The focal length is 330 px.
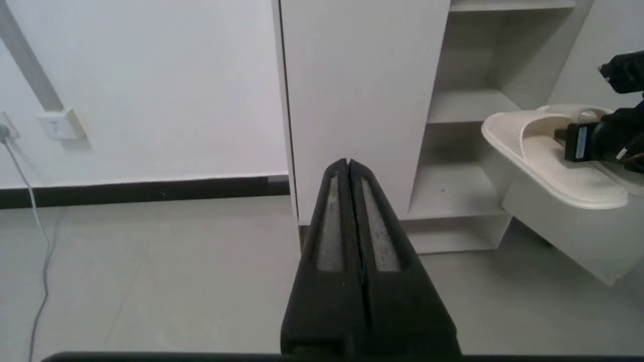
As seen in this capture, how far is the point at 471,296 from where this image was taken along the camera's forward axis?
2.558ft

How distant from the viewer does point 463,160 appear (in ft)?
2.950

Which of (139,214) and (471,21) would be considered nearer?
(471,21)

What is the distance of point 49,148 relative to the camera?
88.0 centimetres

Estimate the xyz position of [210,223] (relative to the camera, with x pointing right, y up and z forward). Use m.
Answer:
(-0.311, -0.111, 0.937)

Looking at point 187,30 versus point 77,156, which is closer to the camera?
point 187,30

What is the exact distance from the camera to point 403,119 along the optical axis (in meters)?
0.592

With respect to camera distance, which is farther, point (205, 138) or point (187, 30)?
point (205, 138)

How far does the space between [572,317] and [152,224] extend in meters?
1.092

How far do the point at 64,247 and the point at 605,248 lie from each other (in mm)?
1244

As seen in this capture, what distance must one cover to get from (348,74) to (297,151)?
0.550 ft

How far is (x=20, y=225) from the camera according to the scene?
0.940m

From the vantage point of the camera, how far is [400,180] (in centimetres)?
68.9

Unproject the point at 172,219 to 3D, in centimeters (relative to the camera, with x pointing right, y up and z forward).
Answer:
(-42.6, -10.1, 94.8)

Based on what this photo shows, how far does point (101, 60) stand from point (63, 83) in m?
0.119

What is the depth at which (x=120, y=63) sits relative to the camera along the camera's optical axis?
0.762 metres

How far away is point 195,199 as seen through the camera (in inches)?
39.45

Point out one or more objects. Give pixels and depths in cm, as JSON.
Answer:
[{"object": "white slippers", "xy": [548, 151], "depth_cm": 41.6}]
